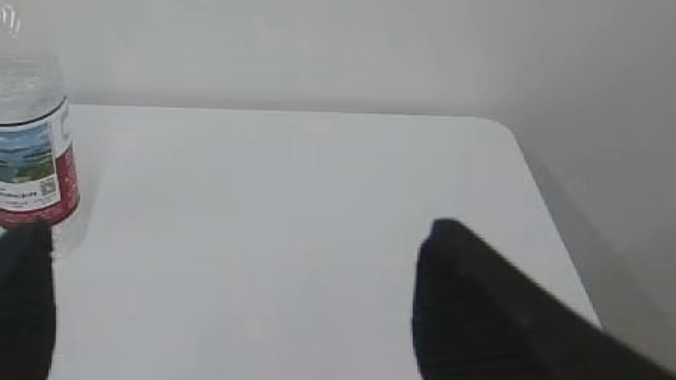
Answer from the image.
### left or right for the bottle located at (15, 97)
Left

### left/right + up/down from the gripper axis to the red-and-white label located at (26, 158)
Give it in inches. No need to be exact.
Left: 5 inches, then down: 6 inches

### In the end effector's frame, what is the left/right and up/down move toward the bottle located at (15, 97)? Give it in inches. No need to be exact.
Left: 5 inches, then down: 5 inches

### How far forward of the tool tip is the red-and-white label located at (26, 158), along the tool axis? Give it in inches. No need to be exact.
13 inches

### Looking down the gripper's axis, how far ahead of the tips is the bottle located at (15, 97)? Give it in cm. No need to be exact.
33 centimetres

